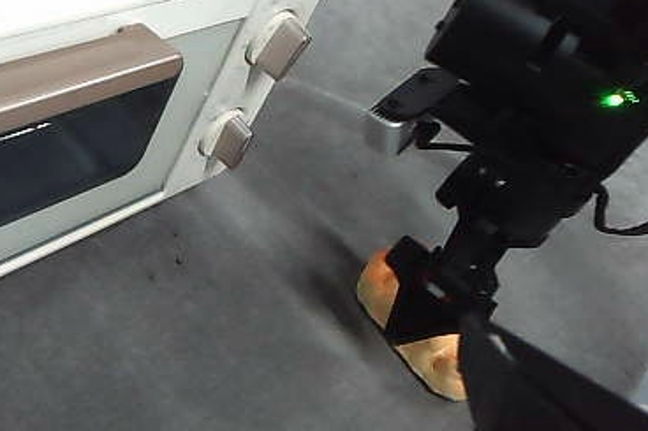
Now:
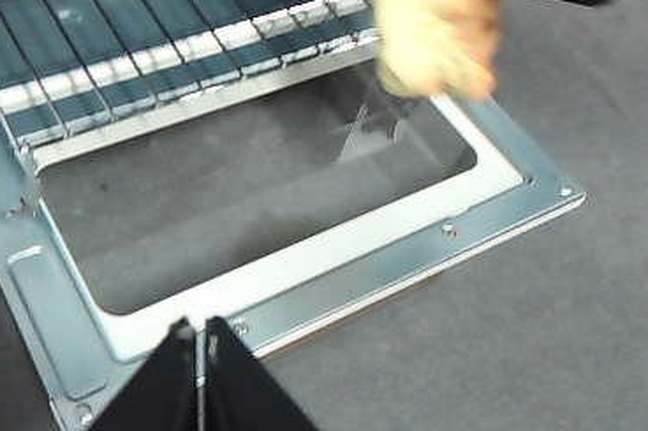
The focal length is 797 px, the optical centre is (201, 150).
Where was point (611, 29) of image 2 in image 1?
[345, 190]
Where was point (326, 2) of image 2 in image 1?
[90, 199]
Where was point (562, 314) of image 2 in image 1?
out of view
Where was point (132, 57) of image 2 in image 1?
out of view
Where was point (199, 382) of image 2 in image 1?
on the gripper
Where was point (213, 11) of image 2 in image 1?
out of view
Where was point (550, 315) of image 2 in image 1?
out of view
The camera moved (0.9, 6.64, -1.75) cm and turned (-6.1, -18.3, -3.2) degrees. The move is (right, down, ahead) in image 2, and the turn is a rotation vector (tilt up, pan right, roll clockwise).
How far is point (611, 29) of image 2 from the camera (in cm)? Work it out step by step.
In image 1: (345, 190)
Lens distortion: small
Corrected for the turn = (345, 190) rotated by (6.1, 18.3, 3.2) degrees = (634, 121)
Shift in y = 121 − 29 = 92 px
Pixels from centre = 121 − 150 = -29 px
Depth = (focal length × move down − pixels from centre × move ahead) ÷ shift = (797 × 6.64 − (-29) × (-1.75)) ÷ 92 = (5292.08 − 50.75) ÷ 92 = 5241.33 ÷ 92 = 57.0 cm
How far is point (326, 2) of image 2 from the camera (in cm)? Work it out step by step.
In image 1: (90, 199)
Lens distortion: small
Corrected for the turn = (90, 199) rotated by (6.1, 18.3, 3.2) degrees = (347, 114)
Shift in y = 114 − 2 = 112 px
Pixels from centre = 114 − 150 = -36 px
Depth = (focal length × move down − pixels from centre × move ahead) ÷ shift = (797 × 6.64 − (-36) × (-1.75)) ÷ 112 = (5292.08 − 63) ÷ 112 = 5229.08 ÷ 112 = 46.7 cm
